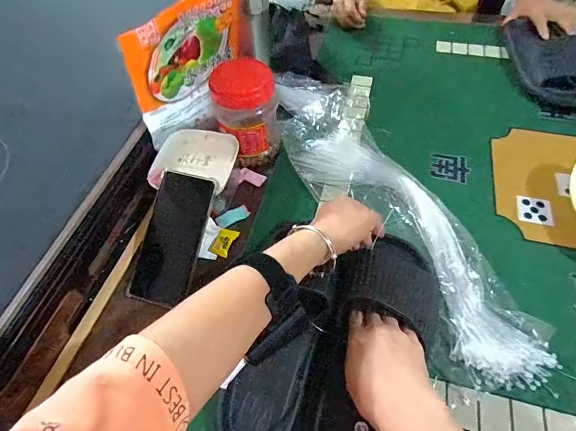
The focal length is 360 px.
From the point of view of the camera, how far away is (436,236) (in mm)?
462

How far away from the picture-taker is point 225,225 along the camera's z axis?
504 millimetres

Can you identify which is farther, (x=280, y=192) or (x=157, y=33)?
(x=280, y=192)

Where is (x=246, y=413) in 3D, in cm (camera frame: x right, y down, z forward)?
(-4.1, 19.6, 35.2)

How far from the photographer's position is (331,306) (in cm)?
38.8

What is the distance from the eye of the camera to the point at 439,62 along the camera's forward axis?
708 millimetres

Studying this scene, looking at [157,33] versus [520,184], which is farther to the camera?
[520,184]

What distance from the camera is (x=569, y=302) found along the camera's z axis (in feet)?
1.39

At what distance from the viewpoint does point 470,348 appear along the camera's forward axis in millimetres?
372

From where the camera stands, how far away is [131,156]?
0.47m

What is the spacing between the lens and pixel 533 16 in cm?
72.0

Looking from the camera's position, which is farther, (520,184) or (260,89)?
(520,184)

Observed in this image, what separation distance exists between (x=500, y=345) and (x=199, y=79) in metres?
0.48

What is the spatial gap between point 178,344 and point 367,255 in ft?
0.89

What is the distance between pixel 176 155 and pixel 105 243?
14.8 centimetres

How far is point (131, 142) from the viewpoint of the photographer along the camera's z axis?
18.27 inches

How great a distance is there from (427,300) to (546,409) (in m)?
0.15

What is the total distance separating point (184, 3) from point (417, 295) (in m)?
0.43

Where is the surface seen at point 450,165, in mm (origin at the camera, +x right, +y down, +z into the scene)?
(249, -77, 544)

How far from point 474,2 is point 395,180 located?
2.256ft

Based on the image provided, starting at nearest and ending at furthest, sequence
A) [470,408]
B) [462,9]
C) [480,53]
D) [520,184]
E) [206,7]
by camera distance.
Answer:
[470,408] < [206,7] < [520,184] < [480,53] < [462,9]

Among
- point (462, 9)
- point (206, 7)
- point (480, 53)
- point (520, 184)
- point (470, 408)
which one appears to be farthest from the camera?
point (462, 9)

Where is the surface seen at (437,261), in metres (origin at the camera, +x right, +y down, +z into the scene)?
(0.185, 0.057, 0.442)
